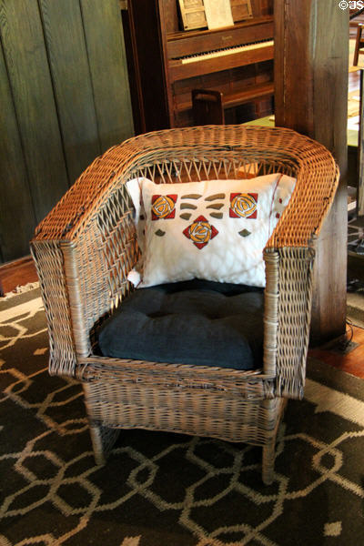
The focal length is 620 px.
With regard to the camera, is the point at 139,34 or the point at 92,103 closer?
the point at 92,103

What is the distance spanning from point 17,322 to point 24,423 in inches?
26.6

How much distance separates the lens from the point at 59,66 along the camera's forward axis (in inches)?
115

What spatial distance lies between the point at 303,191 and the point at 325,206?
11cm

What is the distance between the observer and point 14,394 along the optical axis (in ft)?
6.66

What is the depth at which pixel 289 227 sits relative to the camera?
138 centimetres

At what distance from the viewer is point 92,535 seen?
4.79 feet

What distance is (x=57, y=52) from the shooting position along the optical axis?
2889mm

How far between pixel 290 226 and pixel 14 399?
1.12 metres

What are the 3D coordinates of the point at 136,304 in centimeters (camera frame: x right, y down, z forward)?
(-13, 9, 170)

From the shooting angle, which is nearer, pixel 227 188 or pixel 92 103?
pixel 227 188

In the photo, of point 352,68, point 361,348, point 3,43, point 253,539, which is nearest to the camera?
point 253,539

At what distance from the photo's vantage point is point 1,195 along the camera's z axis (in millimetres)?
2854

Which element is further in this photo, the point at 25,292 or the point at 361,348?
the point at 25,292

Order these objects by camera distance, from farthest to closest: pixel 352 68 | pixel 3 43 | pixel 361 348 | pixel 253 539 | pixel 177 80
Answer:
pixel 177 80
pixel 352 68
pixel 3 43
pixel 361 348
pixel 253 539

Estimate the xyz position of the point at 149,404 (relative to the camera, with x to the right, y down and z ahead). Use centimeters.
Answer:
(-8, 34, 159)

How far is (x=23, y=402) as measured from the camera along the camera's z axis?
1.98 m

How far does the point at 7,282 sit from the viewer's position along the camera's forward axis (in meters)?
2.82

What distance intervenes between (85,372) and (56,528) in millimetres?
373

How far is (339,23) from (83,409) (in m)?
1.39

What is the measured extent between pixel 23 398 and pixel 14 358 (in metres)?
0.26

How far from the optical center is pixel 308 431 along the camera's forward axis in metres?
1.73

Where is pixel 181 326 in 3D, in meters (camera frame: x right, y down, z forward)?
(0.00, 0.13, 1.54)
